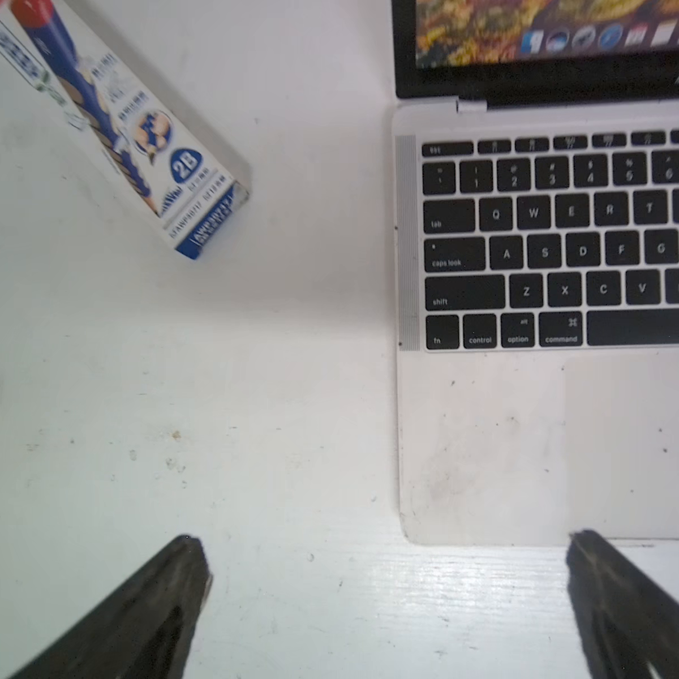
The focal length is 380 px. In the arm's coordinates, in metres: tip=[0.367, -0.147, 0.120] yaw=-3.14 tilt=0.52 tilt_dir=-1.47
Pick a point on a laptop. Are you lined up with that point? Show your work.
Laptop: at (667, 168)
Going straight down, the gripper lands at: (398, 446)
Error right in the image ≈ 0.135 m
Error up in the image ≈ 0.133 m
Image right, in the arm's axes = (cos(yaw), sin(yaw)) = (cos(-3.14), sin(-3.14)) = (-1.000, -0.002)
Image up, in the arm's axes = (-sin(yaw), cos(yaw)) = (0.002, -1.000)
Move = error right × image right + error up × image up = 0.135 × (-1.000, -0.002) + 0.133 × (0.002, -1.000) = (-0.135, -0.133) m
New position = tip + move = (0.367, -0.147) + (-0.135, -0.133) = (0.232, -0.280) m
Distance to move = √((-0.135)² + (-0.133)²) = 0.190 m
Lined up (within 0.02 m)? 0.190 ≥ 0.02, so no
